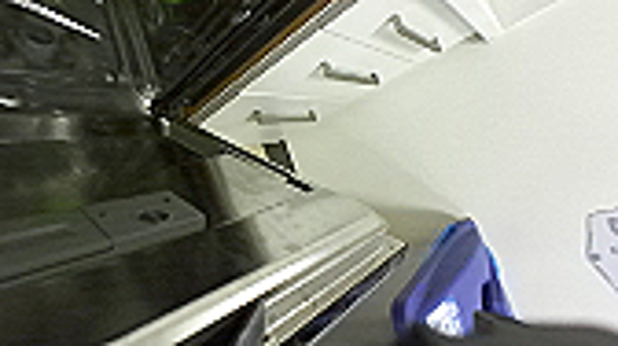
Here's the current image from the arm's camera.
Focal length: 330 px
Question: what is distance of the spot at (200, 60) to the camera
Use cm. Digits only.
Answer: 66.8

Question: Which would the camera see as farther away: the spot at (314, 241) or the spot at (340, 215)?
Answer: spot at (340, 215)

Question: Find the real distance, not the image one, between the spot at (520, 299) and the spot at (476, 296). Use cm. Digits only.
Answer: 35.0

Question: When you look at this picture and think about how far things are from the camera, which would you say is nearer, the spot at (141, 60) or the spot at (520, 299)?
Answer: spot at (141, 60)

